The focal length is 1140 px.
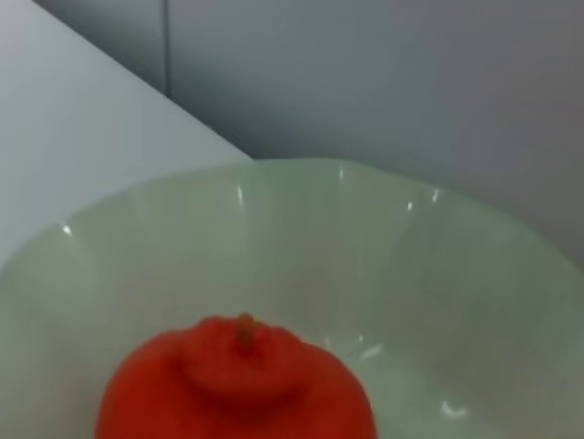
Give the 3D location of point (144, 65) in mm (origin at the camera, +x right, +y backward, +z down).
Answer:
(-74, -576, -78)

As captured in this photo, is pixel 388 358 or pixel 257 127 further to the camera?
pixel 257 127

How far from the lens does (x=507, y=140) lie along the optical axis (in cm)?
42.3

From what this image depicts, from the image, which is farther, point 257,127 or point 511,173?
point 257,127

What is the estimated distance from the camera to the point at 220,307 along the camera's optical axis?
40.4 cm

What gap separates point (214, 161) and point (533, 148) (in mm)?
147

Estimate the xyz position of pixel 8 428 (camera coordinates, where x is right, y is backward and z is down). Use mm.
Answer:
(-84, -340, 62)

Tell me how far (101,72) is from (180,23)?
0.04 meters

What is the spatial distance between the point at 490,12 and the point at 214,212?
0.391 ft

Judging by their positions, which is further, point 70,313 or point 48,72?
point 48,72

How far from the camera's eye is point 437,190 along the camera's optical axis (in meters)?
0.40

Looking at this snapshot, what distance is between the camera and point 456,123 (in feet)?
1.44

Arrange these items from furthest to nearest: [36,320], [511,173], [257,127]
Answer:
1. [257,127]
2. [511,173]
3. [36,320]

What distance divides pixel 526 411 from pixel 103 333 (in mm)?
140

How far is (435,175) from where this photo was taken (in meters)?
0.46

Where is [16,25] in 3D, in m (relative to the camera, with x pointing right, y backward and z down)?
(-0.138, -0.572, -0.097)

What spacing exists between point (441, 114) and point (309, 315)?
96 mm

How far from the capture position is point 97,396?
1.220ft

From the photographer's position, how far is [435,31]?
0.42m

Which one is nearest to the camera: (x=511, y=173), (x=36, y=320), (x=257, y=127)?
(x=36, y=320)

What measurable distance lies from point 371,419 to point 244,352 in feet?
0.19

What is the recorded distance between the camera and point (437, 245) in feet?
1.30

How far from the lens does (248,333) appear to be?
1.054 ft
